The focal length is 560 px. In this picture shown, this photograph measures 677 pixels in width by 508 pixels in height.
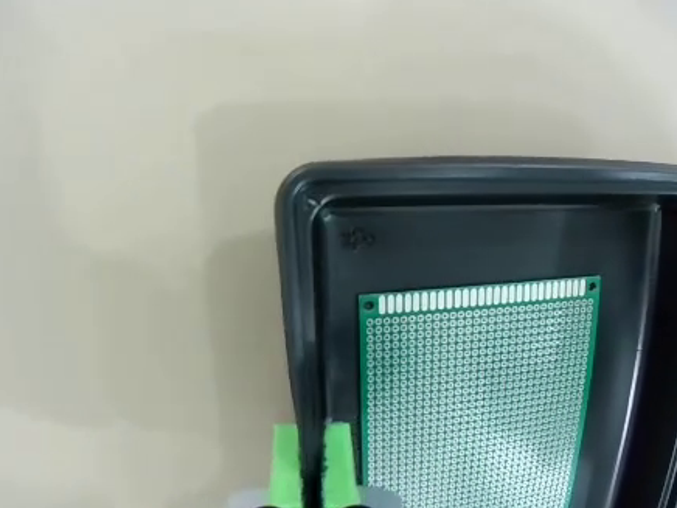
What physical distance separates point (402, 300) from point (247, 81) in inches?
2.83

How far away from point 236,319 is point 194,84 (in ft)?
0.217

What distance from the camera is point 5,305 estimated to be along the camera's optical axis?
145 millimetres

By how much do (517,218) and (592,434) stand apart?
7.9cm

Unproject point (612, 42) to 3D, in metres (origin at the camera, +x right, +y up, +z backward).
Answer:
(0.088, 0.068, -0.156)

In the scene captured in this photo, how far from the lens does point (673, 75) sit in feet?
0.530

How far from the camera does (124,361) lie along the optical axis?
0.154 meters

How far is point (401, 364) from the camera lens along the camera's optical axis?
0.152 meters

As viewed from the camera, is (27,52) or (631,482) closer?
(27,52)

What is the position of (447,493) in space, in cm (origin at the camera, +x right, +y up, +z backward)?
(3.5, -7.5, -16.3)

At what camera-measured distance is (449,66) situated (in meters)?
0.151

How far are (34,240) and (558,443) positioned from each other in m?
0.173

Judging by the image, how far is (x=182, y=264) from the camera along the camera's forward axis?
0.495 feet

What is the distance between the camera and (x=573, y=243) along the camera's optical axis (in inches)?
6.04

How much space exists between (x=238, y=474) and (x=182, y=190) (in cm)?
9.0

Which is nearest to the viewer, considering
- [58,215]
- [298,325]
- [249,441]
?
[298,325]

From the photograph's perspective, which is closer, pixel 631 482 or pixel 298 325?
pixel 298 325

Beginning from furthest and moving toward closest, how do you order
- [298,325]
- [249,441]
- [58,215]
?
[249,441] > [58,215] > [298,325]

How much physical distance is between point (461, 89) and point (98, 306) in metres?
0.121

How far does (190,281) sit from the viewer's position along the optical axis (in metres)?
0.152

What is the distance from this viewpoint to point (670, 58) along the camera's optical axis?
16.0 centimetres

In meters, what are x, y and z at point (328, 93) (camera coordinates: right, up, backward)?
(-0.002, 0.043, -0.148)

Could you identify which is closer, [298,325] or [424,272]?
[298,325]
